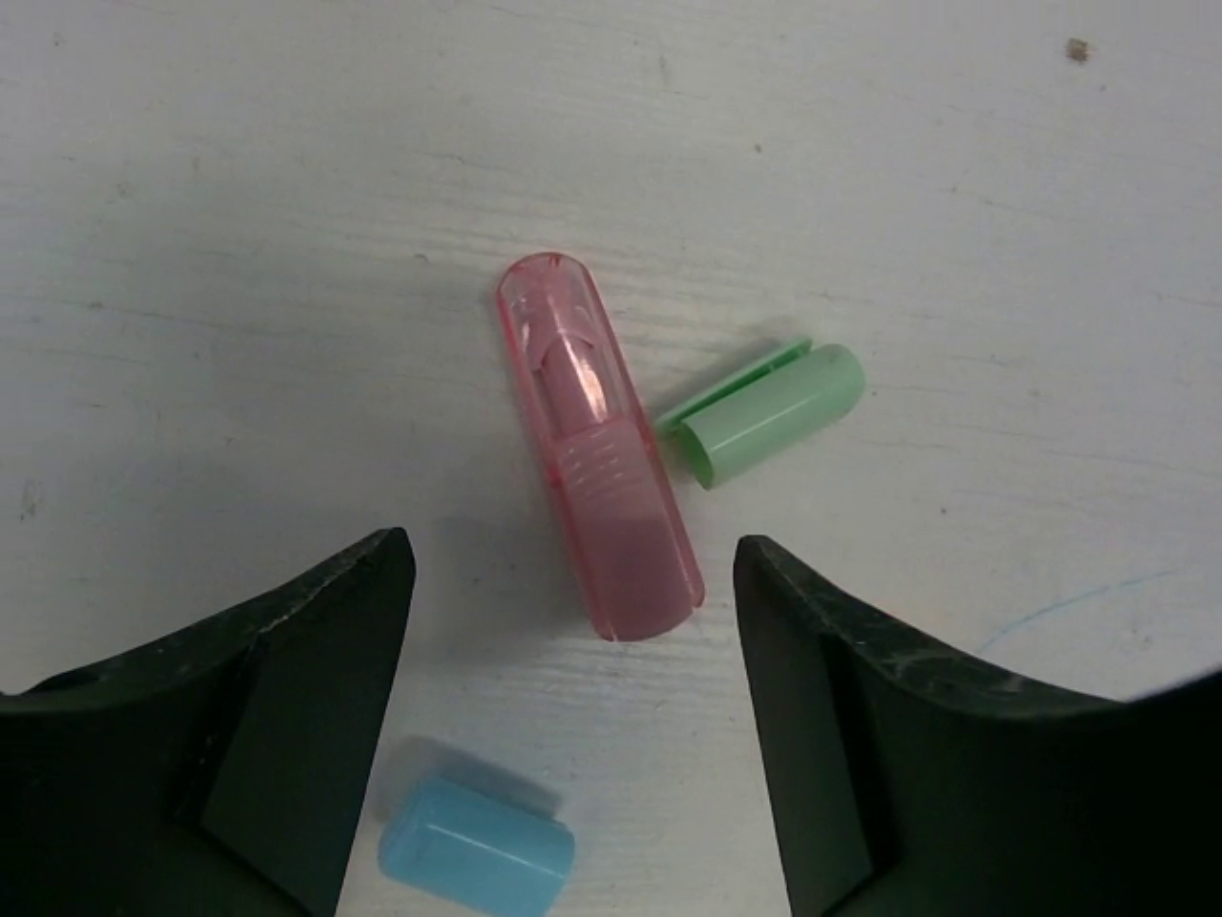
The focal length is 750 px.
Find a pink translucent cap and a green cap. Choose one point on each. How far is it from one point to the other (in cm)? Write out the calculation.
Pink translucent cap: at (596, 469), depth ≈ 15.7 cm
Green cap: at (768, 409), depth ≈ 15.5 cm
Offset across the image ≈ 3.8 cm
Depth offset = 15.7 - 15.5 = 0.2 cm
Distance = √(offset across the image² + depth offset²) = √(3.8² + 0.2²) = 3.8 cm
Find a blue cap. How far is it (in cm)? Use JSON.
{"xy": [474, 843], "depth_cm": 16.0}
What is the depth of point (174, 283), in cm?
14.7
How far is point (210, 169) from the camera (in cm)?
14.5
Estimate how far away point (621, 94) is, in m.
0.16
